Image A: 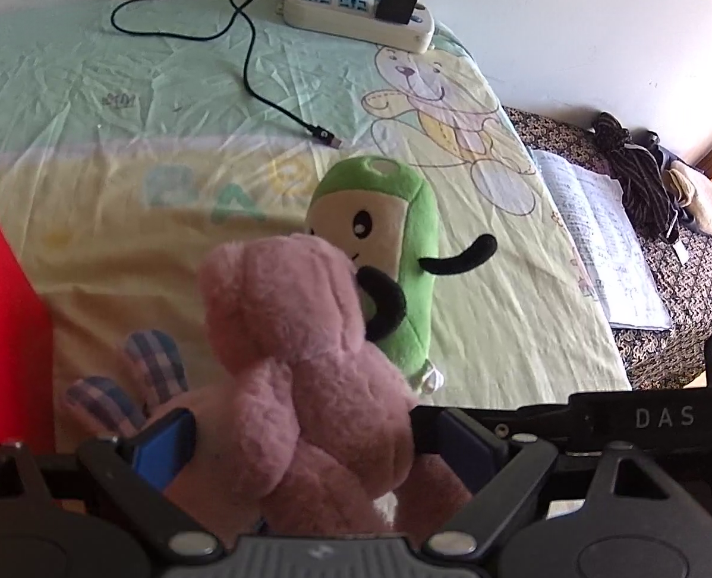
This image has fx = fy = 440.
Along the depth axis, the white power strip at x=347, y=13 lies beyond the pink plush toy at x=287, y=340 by 25.6cm.
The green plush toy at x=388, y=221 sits 20.7cm from the camera.
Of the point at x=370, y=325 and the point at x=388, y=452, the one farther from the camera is the point at x=370, y=325.
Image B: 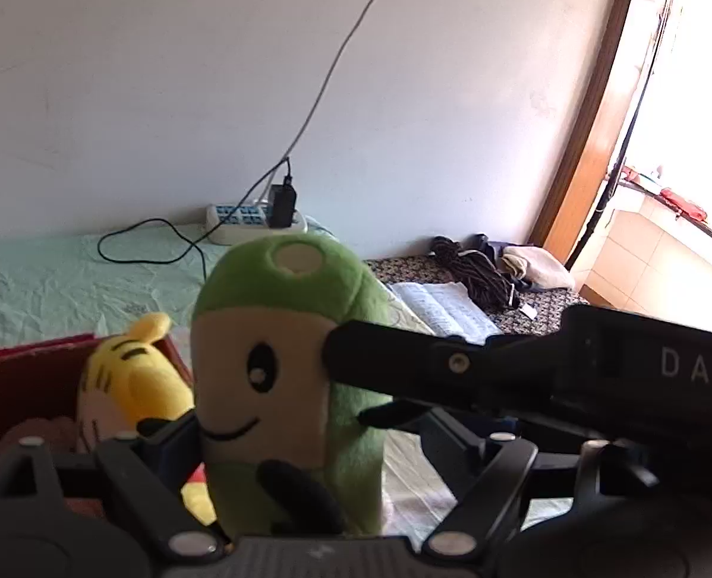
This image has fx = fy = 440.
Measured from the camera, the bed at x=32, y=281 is 48.7cm away.
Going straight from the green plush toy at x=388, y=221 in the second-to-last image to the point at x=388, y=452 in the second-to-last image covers 11.0cm.
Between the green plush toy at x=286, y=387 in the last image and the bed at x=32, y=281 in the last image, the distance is 56.6cm.
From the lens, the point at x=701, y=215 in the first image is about 75.3cm away.
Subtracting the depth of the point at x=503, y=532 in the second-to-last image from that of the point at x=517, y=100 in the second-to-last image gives 62.9cm.
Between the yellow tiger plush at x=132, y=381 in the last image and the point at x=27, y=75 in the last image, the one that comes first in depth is the yellow tiger plush at x=132, y=381 in the last image.
